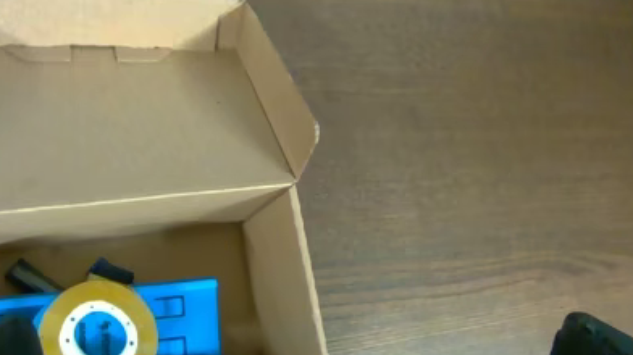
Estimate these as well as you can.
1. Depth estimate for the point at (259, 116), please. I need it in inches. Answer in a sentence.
Relative to the camera, the point at (259, 116) sits at a depth of 12.6 inches.
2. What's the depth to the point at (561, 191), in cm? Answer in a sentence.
The point at (561, 191) sits 51.3 centimeters from the camera.
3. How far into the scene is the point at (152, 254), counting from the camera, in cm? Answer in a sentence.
The point at (152, 254) sits 34.6 centimeters from the camera.
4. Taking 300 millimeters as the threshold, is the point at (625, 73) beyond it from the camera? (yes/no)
Yes.
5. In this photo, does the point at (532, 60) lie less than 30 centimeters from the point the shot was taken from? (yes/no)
No.
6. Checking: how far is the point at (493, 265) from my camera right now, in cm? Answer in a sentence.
Seen from the camera, the point at (493, 265) lies at a depth of 45.5 centimeters.
